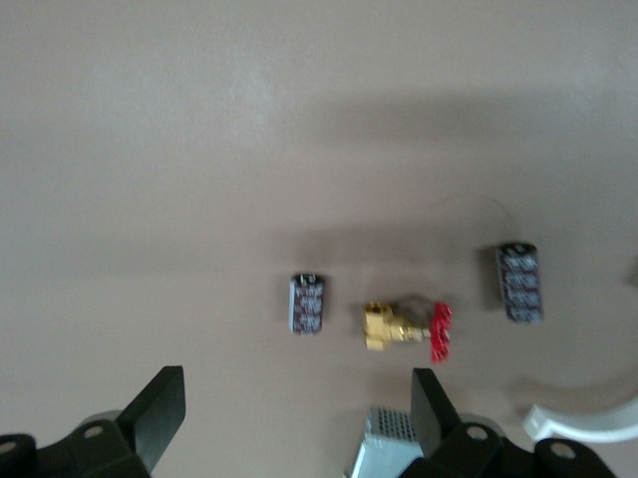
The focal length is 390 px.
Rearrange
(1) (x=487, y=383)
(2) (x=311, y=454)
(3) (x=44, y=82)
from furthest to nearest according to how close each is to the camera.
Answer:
(2) (x=311, y=454), (1) (x=487, y=383), (3) (x=44, y=82)

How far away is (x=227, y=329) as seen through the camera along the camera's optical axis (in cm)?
36.5

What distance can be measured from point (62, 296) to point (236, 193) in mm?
202

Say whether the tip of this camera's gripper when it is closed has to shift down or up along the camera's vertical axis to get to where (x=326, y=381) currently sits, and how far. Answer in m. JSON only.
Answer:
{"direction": "down", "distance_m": 0.073}

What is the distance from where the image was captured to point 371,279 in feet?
1.115

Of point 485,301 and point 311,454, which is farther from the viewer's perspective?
point 311,454

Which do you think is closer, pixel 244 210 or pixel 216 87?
pixel 216 87

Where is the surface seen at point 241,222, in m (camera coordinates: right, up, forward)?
(-0.069, 0.018, 0.330)

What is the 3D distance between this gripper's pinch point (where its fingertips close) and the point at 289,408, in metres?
0.250

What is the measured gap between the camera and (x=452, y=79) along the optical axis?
11.19 inches

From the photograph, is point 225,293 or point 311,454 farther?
point 311,454

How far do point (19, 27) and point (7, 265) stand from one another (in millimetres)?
205

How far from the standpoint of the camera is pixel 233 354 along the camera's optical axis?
14.67 inches

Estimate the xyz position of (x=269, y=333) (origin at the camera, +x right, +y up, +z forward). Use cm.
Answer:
(-4.9, -8.5, 36.3)

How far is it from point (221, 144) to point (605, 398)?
0.420 meters

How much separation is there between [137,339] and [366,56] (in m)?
0.327

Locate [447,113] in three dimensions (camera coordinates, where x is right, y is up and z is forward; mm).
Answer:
(95, 99, 292)

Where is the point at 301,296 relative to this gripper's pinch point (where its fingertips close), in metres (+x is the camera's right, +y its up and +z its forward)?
(-0.007, 0.019, 0.154)

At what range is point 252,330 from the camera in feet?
1.192

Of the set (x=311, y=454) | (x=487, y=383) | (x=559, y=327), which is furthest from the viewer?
(x=311, y=454)

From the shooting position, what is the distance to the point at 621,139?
29.0 centimetres

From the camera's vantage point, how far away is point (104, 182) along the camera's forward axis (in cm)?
32.5

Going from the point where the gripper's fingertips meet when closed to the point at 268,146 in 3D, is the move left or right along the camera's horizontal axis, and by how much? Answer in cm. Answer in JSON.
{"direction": "left", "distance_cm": 3.2}

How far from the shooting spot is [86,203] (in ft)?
1.090

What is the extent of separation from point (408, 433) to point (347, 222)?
209 mm

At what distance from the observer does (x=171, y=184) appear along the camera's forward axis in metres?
0.323

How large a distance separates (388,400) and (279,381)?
0.357ft
